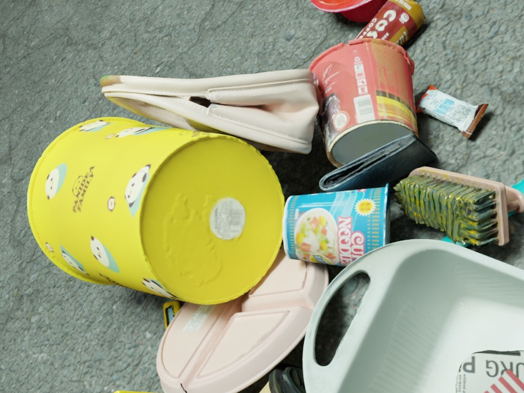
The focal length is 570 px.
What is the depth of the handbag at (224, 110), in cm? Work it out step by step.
Edges: (103, 95), (317, 95)
Real span ≈ 25.0 cm
Span in the image = 317 - 103 = 214 px
Distance from the camera = focal length × real span / span in the image = 570 × 25.0 / 214 = 66.6 cm
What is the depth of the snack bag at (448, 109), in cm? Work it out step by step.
Edges: (423, 93), (479, 122)
Real span ≈ 7.6 cm
Span in the image = √((479 - 423)² + (122 - 93)²) = 63 px
Distance from the camera = focal length × real span / span in the image = 570 × 7.6 / 63 = 68.8 cm
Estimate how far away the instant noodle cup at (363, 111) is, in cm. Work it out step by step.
Edges: (355, 39), (377, 148)
Real span ≈ 13.4 cm
Span in the image = √((377 - 355)² + (148 - 39)²) = 111 px
Distance from the camera = focal length × real span / span in the image = 570 × 13.4 / 111 = 68.8 cm
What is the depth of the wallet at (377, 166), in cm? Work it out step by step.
Edges: (323, 191), (422, 142)
Real span ≈ 12.7 cm
Span in the image = √((422 - 323)² + (191 - 142)²) = 110 px
Distance from the camera = focal length × real span / span in the image = 570 × 12.7 / 110 = 65.8 cm
